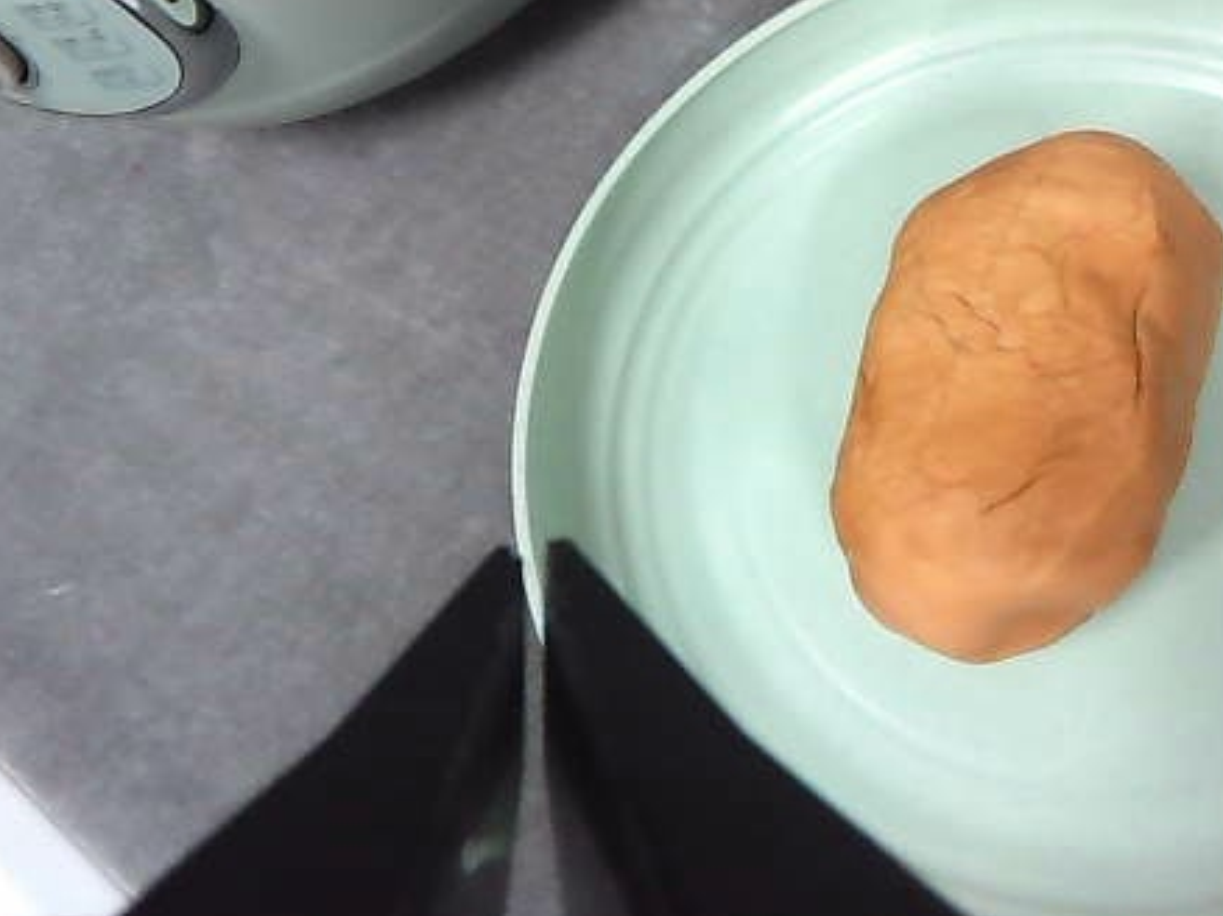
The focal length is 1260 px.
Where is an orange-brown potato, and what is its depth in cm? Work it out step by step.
Position in the image: (1048, 308)
Endpoints: (966, 657), (1087, 132)
Span in pixels = sqrt((1087 - 966)^2 + (657 - 132)^2) = 539 px
Physical span ≈ 8.8 cm
Depth = focal length * physical span / span in pixels = 1260 * 8.8 / 539 = 20.6 cm
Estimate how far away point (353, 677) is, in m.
0.28
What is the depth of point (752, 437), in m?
0.26
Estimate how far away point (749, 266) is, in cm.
27.3
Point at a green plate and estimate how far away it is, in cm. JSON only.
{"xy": [1179, 769], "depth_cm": 21.4}
